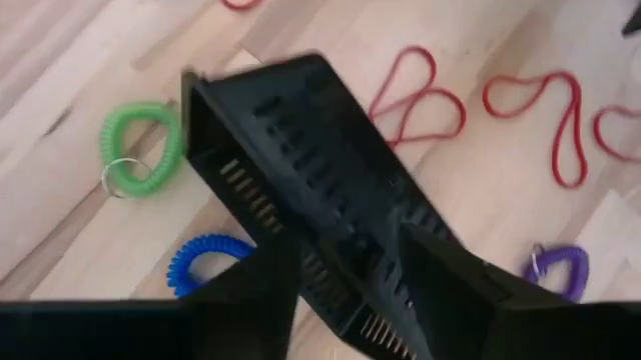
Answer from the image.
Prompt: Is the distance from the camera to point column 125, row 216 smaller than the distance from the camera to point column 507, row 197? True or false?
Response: True.

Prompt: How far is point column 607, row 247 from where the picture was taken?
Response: 25.0 centimeters.

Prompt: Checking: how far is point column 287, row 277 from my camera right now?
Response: 8.2 centimeters.

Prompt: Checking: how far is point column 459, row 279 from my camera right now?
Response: 6.7 centimeters.

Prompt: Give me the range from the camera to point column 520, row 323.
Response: 5.0 centimeters.

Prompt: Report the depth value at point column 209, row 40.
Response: 19.5 centimeters.

